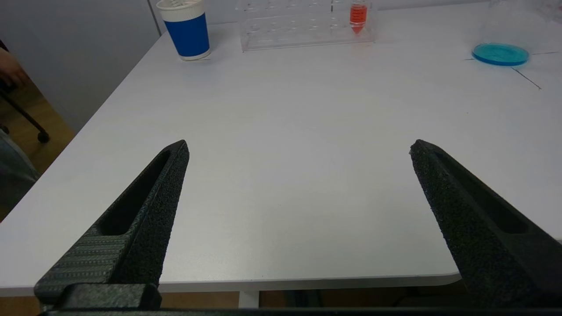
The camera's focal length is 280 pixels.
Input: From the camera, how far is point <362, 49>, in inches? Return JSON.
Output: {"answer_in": 19.5}
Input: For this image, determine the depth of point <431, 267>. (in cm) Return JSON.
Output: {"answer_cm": 20.7}
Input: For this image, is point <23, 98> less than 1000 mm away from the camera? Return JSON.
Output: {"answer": false}
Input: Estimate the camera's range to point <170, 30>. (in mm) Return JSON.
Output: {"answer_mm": 492}
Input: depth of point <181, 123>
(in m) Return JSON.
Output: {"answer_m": 0.373}
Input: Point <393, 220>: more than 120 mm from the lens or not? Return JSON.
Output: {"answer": true}
